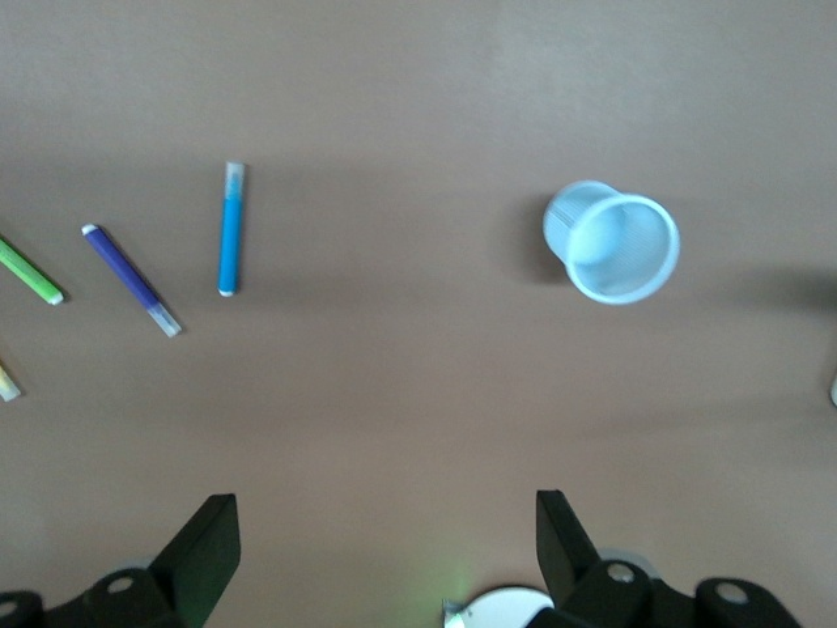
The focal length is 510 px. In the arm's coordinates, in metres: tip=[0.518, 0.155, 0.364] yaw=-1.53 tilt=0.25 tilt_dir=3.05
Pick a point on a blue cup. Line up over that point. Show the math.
Blue cup: at (615, 238)
Spot straight below the gripper: (418, 246)
Gap right in the image ≈ 0.189 m
Gap up in the image ≈ 0.011 m
Image right, in the arm's axes = (cos(yaw), sin(yaw)) = (cos(-1.53), sin(-1.53)) = (0.041, -0.999)
Image up, in the arm's axes = (-sin(yaw), cos(yaw)) = (0.999, 0.041)
Move = gap right * image right + gap up * image up = 0.189 * (0.041, -0.999) + 0.011 * (0.999, 0.041) = (0.019, -0.188) m
Target = tip + move = (0.518, 0.155) + (0.019, -0.188) = (0.537, -0.033) m
Distance to move = sqrt(0.019^2 + (-0.188)^2) = 0.189 m
Lined up before moving (within 0.02 m)? 0.189 >= 0.02, so no
